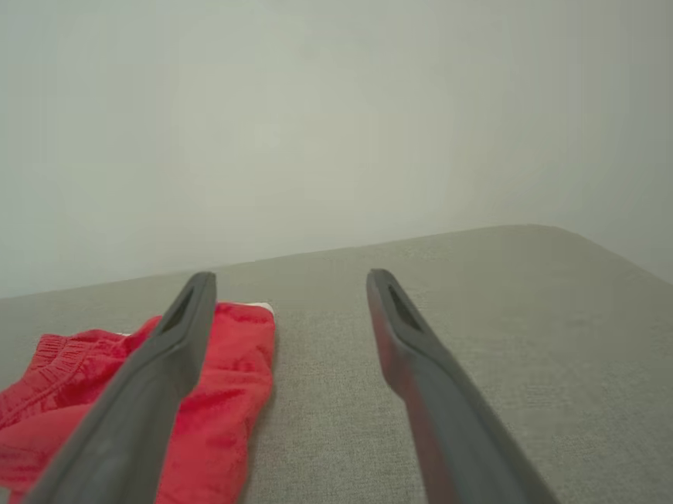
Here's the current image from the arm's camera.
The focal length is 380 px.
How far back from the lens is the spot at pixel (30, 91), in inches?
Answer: I'd say 22.1 inches.
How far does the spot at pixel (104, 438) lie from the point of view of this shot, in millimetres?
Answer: Roughly 57 millimetres from the viewpoint.
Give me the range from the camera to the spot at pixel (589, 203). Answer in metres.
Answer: It's 0.687 metres away.
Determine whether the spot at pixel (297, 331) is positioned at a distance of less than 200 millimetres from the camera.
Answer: no
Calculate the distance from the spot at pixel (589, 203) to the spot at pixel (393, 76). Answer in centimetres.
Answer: Just about 40.9 centimetres.
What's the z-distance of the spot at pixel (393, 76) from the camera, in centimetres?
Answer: Maybe 59.7 centimetres.
